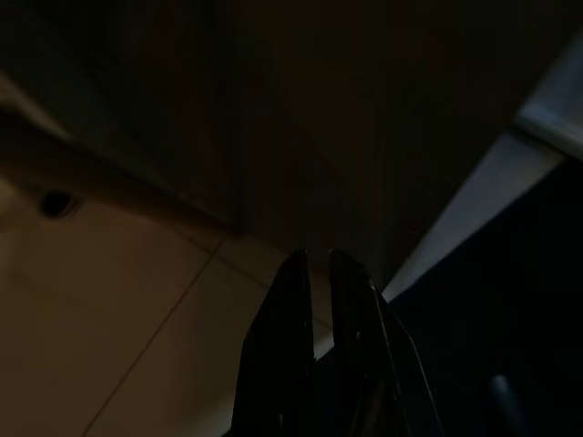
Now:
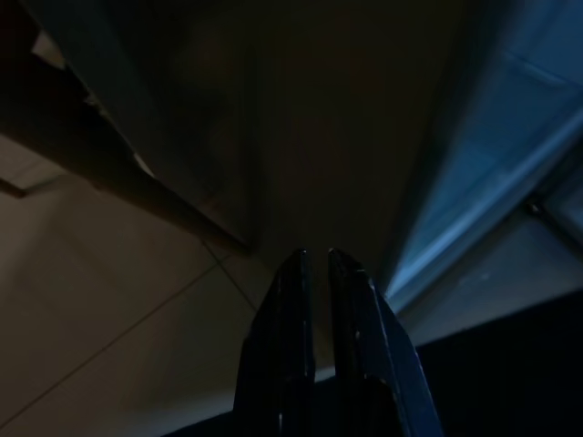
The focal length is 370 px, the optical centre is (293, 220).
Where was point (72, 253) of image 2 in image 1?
[53, 291]
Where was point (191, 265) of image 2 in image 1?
[186, 264]
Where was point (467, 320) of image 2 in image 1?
[466, 235]
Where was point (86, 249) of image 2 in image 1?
[68, 282]
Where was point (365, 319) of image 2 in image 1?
on the gripper
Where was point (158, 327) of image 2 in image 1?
[172, 335]
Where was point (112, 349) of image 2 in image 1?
[132, 371]
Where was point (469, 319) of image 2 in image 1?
[467, 232]
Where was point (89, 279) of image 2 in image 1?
[82, 311]
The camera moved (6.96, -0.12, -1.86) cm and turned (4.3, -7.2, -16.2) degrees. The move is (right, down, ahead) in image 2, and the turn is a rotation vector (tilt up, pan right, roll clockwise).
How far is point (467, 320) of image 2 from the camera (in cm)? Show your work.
In image 1: (466, 235)
Lens distortion: small
Corrected for the turn = (466, 235) rotated by (-4.3, 7.2, 16.2) degrees = (512, 323)
Disparity in x = 512 − 467 = 45 px
Pixels from centre = 512 − 293 = 219 px
Depth = (focal length × move right − pixels from centre × move ahead) ÷ disparity = (370 × 6.96 − 219 × (-1.86)) ÷ 45 = (2575.2 − (-407.34)) ÷ 45 = 2982.54 ÷ 45 = 66.3 cm
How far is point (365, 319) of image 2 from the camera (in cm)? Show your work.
In image 1: it moves with the camera, so can't triangulate
Depth by eye ≈ 7.5 cm
